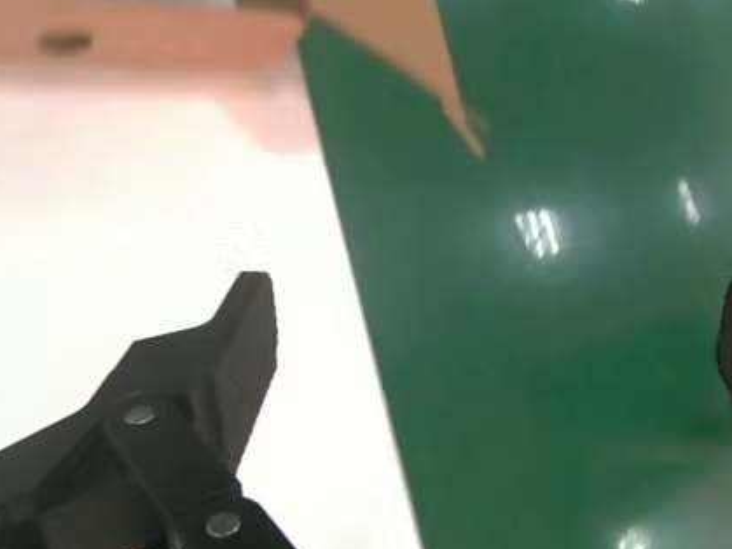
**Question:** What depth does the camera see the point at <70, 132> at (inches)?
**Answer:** 11.9 in

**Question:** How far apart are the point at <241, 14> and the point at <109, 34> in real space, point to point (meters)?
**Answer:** 0.048 m

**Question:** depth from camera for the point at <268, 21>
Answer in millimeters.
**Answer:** 302 mm

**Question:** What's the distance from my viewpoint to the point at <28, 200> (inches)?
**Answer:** 11.4 in

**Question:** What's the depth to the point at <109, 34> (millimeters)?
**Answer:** 283 mm

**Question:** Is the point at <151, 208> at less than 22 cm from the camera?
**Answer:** no

